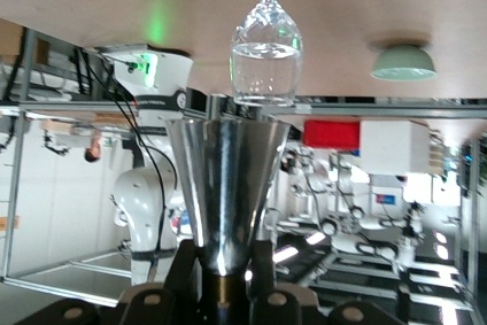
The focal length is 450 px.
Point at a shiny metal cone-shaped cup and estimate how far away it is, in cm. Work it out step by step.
Location: (227, 160)
Opposite edges: (227, 121), (227, 275)
Size in pixels = 275 - 121 = 154 px
Physical size ~ 4.7 cm
Distance from the camera = focal length * physical size / size in pixels = 450 * 4.7 / 154 = 13.7 cm
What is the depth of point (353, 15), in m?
0.767
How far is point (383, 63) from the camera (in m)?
0.936
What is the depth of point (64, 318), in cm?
10.8
